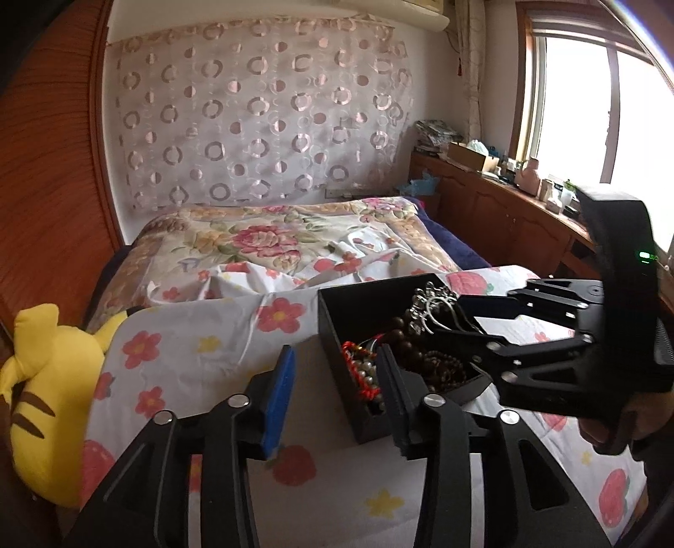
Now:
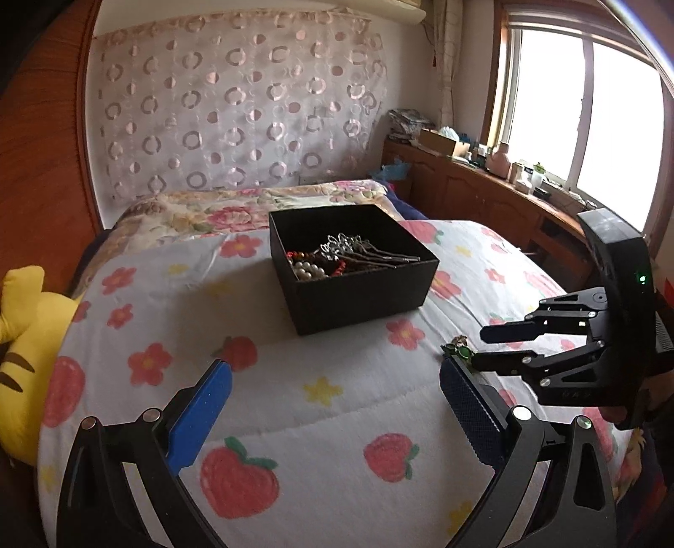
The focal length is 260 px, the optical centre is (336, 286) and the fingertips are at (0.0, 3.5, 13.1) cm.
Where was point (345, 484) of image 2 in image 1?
out of view
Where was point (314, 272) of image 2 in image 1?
[375, 377]
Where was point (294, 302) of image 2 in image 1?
[353, 407]
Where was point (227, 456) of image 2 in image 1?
out of view
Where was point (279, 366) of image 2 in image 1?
[339, 479]
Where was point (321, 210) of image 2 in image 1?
[377, 283]
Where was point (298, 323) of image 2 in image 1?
[356, 427]
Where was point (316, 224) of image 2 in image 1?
[370, 299]
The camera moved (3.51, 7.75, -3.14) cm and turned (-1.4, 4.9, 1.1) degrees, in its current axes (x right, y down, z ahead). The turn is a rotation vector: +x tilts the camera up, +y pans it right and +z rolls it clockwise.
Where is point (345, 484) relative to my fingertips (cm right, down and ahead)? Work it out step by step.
In image 1: out of view, so can't triangulate
Estimated depth: about 12.2 cm
Right of the camera: about 0.5 cm
Down from the camera: about 11.7 cm
From the fingertips = (right, down, depth) - fingertips = (0.5, 11.7, 12.2) - (0.0, 3.5, 13.1) = (0.5, 8.2, -0.9) cm
Between the fingers? no
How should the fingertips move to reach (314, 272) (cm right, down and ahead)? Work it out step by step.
In image 1: (375, 377)
Lens distortion: small
Corrected for the turn = (375, 377) rotated by (1.4, -4.9, -1.1) degrees = (354, 369)
Disparity in y = 369 - 272 = 97 px
Pixels from centre = 369 - 286 = 83 px
Depth = (focal length * move down - pixels from centre * move ahead) / disparity = (260 * 7.75 - 83 * (-3.14)) / 97 = (2015 - (-260.62)) / 97 = 2275.62 / 97 = 23.5 cm
Right of the camera = (x - centre x) * depth / focal length = (314 - 336) * 23.5 / 260 = -2.0 cm
Down from the camera = (y - centre y) * depth / focal length = (272 - 286) * 23.5 / 260 = -1.3 cm
From the fingertips = (right, down, depth) - fingertips = (-2.0, -1.3, 23.5) - (0.0, 3.5, 13.1) = (-2.0, -4.8, 10.4) cm
Between the fingers? no
